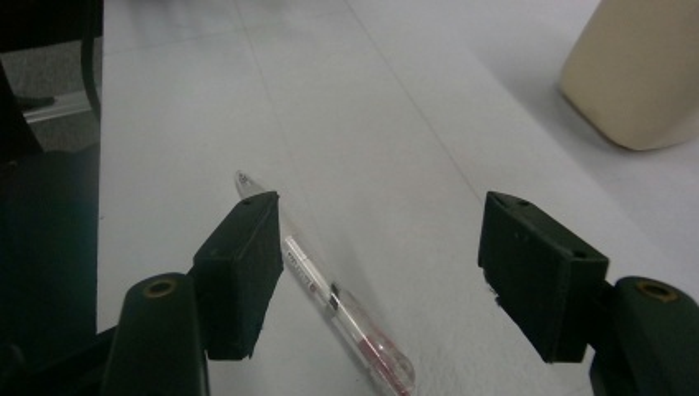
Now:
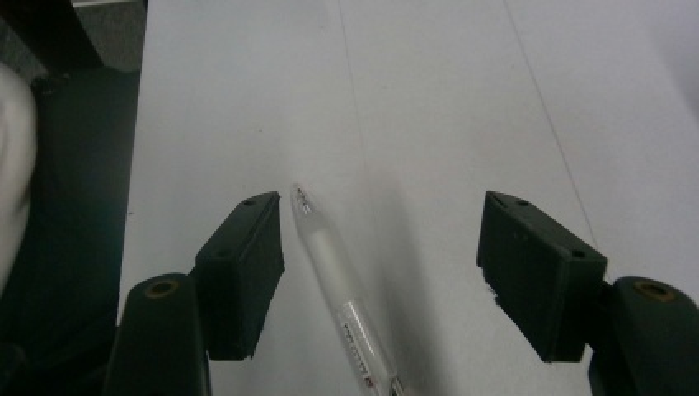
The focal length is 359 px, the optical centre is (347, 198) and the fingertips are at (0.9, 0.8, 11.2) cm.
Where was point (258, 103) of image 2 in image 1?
[201, 128]
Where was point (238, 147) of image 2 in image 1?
[189, 160]
